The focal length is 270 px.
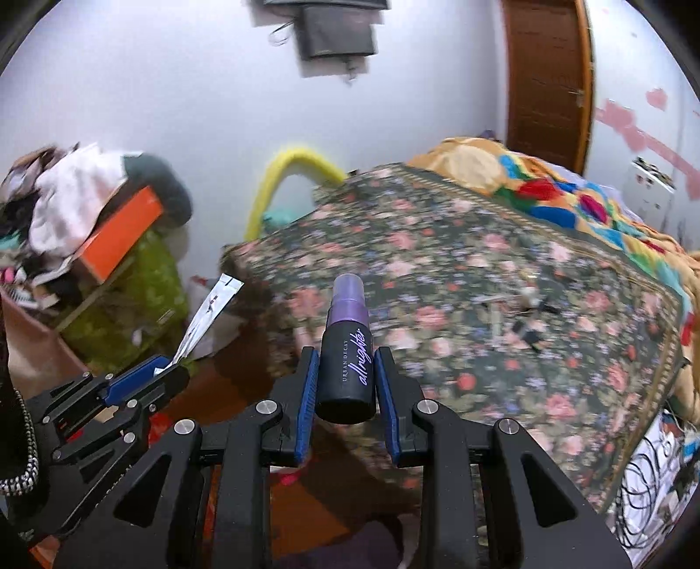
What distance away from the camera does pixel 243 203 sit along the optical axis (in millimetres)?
1121

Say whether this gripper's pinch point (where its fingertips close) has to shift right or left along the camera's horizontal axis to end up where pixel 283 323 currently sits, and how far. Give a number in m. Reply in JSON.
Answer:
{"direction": "left", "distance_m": 0.106}

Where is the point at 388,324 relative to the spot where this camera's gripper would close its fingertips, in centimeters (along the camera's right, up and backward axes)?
(7.5, -2.1, -30.3)

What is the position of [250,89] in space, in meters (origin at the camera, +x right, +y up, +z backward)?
(-0.379, 0.827, -0.847)

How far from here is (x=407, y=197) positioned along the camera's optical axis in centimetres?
68.8

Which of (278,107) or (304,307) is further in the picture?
(278,107)

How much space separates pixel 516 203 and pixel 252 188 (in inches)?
41.16

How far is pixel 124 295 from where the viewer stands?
0.559 meters

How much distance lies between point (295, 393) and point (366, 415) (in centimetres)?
2.9

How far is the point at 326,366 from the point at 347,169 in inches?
57.33

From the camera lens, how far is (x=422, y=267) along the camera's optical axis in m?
0.522

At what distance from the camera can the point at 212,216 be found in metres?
1.060

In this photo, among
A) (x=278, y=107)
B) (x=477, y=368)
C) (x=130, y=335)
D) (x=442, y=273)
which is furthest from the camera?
(x=278, y=107)

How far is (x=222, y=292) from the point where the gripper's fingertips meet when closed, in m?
0.120

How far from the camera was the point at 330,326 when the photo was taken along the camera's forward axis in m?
0.117

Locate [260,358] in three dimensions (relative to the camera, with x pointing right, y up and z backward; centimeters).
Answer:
(-31.2, -26.3, -96.9)

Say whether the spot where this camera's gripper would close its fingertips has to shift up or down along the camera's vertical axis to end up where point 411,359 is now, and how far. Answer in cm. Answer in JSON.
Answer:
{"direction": "down", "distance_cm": 6.5}

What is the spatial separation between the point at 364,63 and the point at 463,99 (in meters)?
1.109

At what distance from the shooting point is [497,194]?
608 mm

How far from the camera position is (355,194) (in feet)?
2.370

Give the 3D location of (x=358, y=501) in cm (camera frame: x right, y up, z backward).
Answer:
(4.4, -58.7, -57.4)

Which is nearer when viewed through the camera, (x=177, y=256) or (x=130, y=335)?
(x=130, y=335)

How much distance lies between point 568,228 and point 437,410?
2.165 ft

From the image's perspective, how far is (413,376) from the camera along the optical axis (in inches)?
14.08

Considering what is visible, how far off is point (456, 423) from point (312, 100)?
1.351m

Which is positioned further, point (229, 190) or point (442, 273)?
point (229, 190)

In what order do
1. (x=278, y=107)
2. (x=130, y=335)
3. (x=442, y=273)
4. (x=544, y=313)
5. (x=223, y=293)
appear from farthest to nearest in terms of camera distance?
1. (x=278, y=107)
2. (x=130, y=335)
3. (x=442, y=273)
4. (x=544, y=313)
5. (x=223, y=293)
